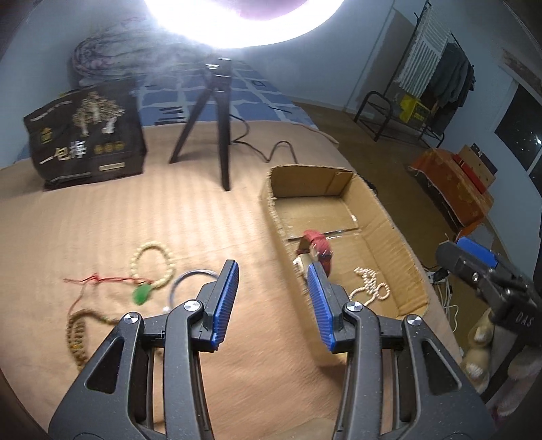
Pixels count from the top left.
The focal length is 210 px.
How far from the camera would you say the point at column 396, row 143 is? 178 cm or so.
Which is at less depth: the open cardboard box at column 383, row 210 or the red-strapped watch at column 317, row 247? I'd say the red-strapped watch.
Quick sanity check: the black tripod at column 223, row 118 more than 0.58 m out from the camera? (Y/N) N
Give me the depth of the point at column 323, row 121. I'd estimate 154 cm.
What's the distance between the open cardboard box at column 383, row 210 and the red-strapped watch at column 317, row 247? I'd say 15 cm.
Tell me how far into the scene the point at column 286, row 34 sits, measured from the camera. Around 20 cm.
